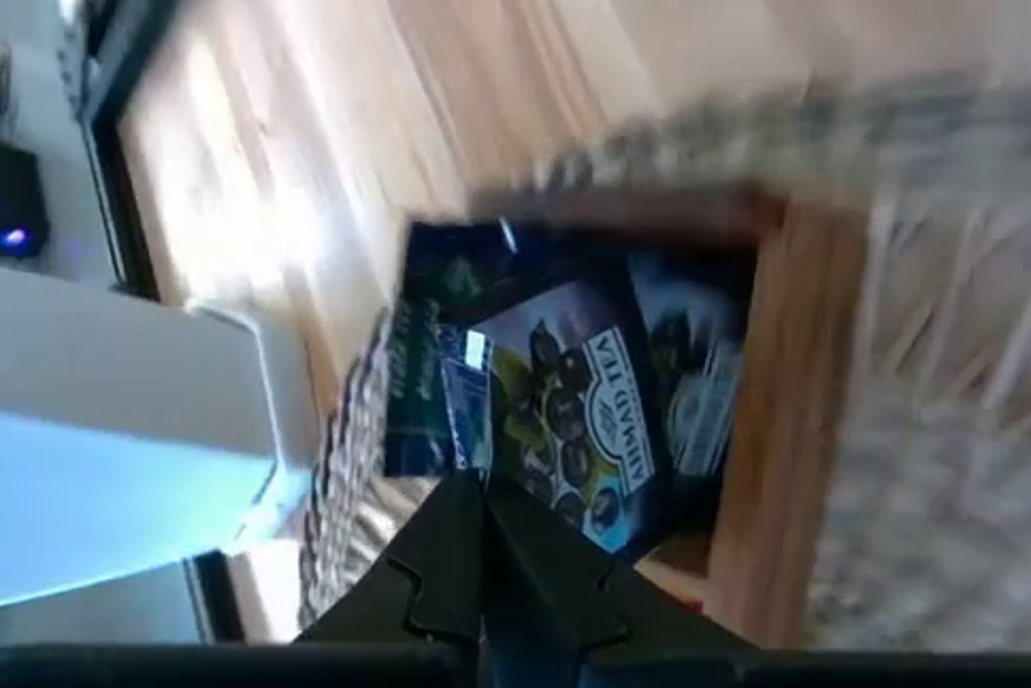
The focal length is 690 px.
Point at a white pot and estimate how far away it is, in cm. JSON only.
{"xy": [139, 397], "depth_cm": 26.4}
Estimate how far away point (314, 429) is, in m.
0.324
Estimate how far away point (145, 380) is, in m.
0.269
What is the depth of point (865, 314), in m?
0.166
